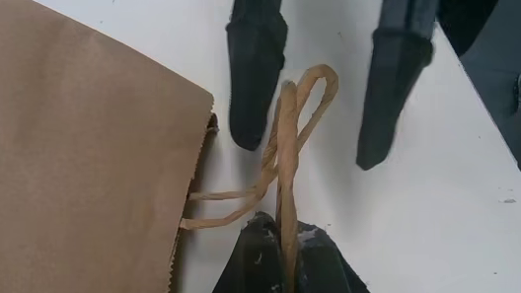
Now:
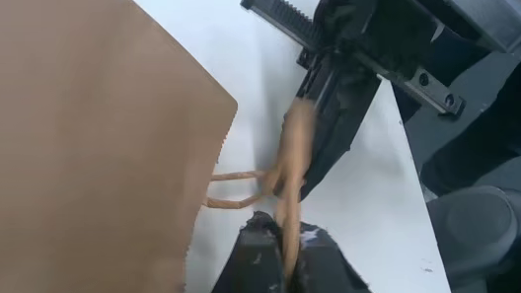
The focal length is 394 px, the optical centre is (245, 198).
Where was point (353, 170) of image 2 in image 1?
hidden
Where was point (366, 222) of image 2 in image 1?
[414, 163]
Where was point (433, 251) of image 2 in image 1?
[512, 174]
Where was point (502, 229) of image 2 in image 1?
out of view
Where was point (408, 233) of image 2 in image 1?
[472, 161]
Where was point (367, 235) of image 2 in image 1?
[418, 178]
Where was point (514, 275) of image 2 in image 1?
out of view
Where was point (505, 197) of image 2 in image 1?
out of view
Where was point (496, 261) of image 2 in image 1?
out of view
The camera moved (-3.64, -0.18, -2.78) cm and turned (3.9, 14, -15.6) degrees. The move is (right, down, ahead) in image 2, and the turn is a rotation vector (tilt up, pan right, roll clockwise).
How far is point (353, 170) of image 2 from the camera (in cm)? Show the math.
In image 1: hidden, so can't triangulate
Depth by eye ≈ 24.0 cm
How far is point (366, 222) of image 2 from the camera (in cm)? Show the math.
In image 1: (414, 163)
Lens distortion: small
With the camera's turn undone = (414, 163) rotated by (-3.9, -14, 15.6) degrees = (309, 222)
Disparity in x = 309 − 366 = -57 px
Pixels from centre = 309 − 245 = 64 px
Depth = (focal length × move right − pixels from centre × move ahead) / disparity = (394 × (-3.64) − 64 × (-2.78)) / (-57) = (-1434.16 − (-177.92)) / (-57) = -1256.24 / (-57) = 22.0 cm
